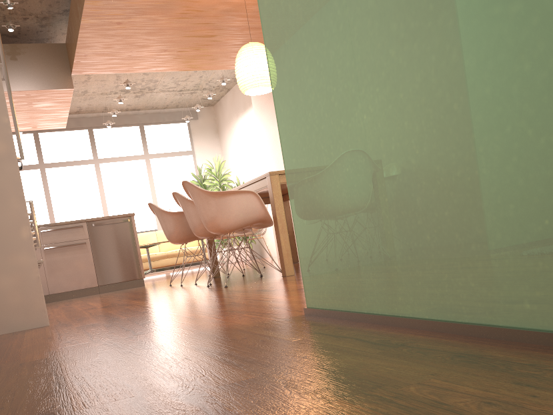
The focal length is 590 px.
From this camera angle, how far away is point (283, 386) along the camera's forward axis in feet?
3.66

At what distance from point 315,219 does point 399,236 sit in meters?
0.48

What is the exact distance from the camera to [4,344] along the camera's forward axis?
9.26 feet

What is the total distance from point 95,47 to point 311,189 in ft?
19.1

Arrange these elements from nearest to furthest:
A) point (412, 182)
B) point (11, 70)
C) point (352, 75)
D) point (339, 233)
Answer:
point (412, 182)
point (352, 75)
point (339, 233)
point (11, 70)

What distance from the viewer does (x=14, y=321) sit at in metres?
3.46

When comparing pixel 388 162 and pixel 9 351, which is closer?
pixel 388 162

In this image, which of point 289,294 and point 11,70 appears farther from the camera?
point 11,70

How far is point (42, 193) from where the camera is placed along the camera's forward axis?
11724 mm

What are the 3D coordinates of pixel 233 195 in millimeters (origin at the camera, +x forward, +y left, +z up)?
(4514, 327, 89)

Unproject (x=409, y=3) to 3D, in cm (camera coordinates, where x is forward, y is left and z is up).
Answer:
(140, -30, 46)

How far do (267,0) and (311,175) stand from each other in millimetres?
624

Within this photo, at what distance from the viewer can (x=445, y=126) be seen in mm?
1322

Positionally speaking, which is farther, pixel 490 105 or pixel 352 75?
pixel 352 75

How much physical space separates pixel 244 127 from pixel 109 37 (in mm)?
5020

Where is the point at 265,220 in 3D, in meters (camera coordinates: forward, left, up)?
(4.66, 0.09, -0.10)

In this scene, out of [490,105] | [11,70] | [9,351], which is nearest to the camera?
[490,105]

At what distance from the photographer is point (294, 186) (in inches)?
82.0

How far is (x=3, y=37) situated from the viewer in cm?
797

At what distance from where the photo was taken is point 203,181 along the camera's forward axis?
12.4m

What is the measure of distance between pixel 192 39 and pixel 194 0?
109 cm

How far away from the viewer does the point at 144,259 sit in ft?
34.3

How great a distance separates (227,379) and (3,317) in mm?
2652
